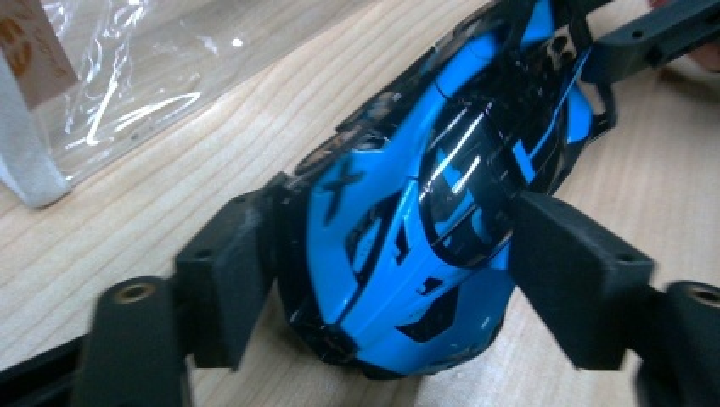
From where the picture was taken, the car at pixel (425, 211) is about 82 millimeters away.
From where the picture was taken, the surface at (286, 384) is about 100 millimeters away.
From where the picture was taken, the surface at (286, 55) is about 162 millimeters away.
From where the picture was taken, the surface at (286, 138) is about 140 millimeters away.
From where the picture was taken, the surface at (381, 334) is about 81 millimeters away.
